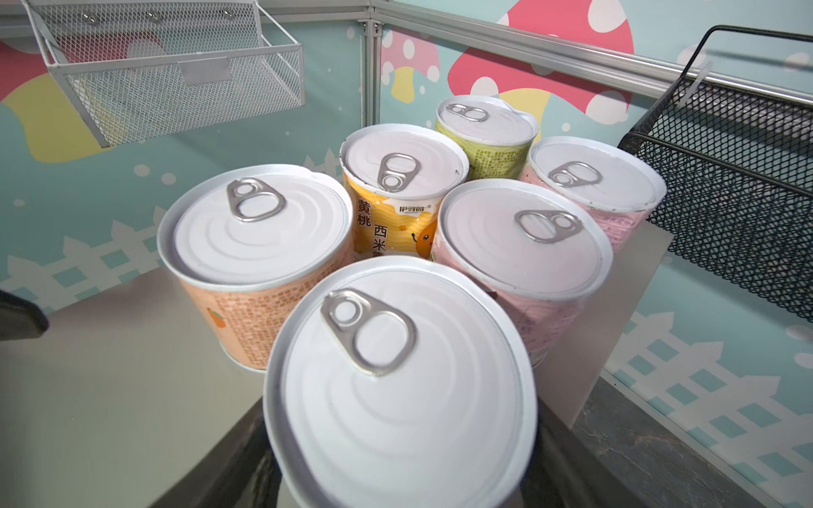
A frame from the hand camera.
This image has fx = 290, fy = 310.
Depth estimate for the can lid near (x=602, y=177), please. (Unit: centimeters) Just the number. 16.6
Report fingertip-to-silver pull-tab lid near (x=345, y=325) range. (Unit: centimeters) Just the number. 3.1
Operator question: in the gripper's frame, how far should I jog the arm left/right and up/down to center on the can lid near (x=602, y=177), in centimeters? 12.1 to the right; 4.5 up
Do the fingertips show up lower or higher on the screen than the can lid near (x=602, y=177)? lower
